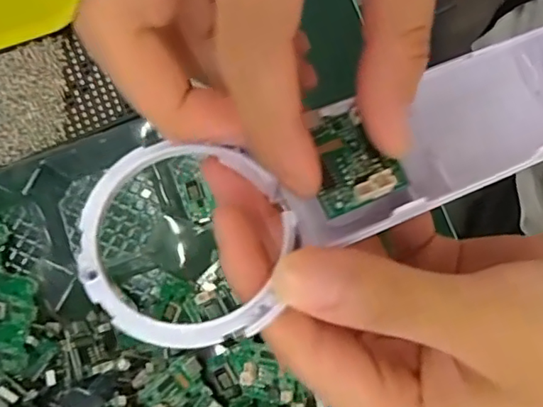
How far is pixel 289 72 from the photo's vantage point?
0.128 m

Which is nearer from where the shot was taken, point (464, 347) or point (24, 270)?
point (464, 347)

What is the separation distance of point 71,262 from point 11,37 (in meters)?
0.308

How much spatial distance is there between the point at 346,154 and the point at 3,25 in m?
0.504

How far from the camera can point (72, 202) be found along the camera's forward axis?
371 mm

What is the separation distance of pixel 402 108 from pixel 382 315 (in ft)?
0.187

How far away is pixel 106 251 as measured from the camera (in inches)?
14.22

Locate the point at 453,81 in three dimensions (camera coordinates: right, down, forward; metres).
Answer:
(0.059, -0.040, 0.170)

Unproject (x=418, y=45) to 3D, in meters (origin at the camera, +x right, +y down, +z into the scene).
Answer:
(0.040, -0.043, 0.144)

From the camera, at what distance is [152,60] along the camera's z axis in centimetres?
13.4

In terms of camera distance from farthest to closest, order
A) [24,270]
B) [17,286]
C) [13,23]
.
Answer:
[13,23] → [24,270] → [17,286]

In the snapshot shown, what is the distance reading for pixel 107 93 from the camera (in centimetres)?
38.4

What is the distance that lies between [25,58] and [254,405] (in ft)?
0.910

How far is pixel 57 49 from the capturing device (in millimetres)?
384

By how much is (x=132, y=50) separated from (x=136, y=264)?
9.52 inches

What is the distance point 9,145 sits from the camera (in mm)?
368

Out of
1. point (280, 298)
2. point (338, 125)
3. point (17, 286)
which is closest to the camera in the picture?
point (280, 298)

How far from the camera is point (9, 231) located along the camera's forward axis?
36.9 centimetres

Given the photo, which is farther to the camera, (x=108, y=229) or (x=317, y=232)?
(x=108, y=229)

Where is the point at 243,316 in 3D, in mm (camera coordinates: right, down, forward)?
(-7, 29, 139)

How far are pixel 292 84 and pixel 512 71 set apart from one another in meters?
0.091

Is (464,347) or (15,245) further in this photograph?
(15,245)

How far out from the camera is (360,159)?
15.8 centimetres
